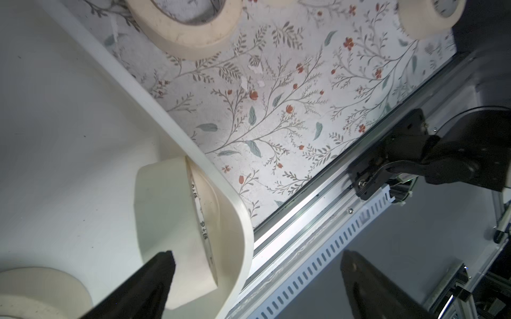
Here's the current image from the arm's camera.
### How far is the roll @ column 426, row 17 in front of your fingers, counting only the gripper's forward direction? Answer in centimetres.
30.1

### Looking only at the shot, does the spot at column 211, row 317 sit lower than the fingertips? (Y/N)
Y

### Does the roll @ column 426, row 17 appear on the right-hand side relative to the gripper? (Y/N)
Y

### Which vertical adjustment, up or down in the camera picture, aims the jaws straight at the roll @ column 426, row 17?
up

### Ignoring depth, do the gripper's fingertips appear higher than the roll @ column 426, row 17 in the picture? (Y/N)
N

